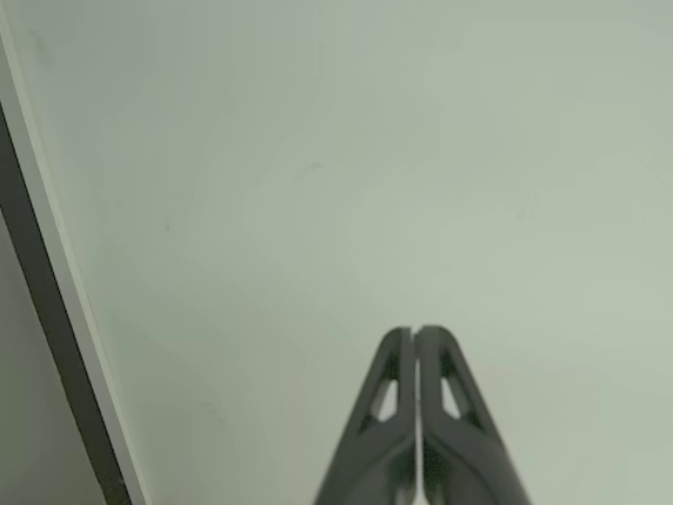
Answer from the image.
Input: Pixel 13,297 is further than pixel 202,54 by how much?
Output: 0.129 m.
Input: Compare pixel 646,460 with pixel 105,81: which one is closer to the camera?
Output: Pixel 105,81.
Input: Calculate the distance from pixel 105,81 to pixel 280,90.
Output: 0.189 m.
